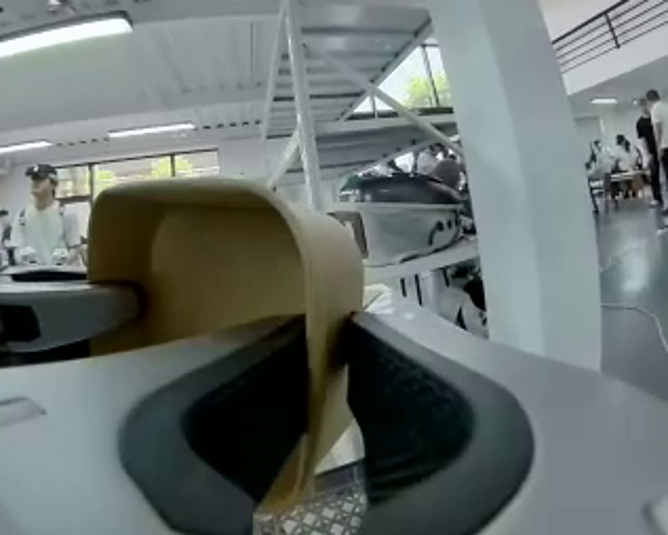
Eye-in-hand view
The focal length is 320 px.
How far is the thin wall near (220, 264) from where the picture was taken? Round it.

15 centimeters

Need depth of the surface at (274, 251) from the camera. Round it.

14 centimeters

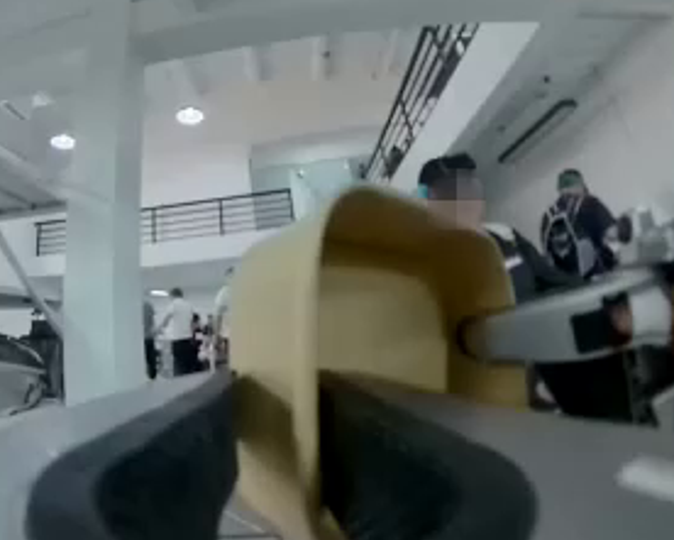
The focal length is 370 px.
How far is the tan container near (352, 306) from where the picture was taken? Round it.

15 centimeters

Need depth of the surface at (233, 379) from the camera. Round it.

11 centimeters

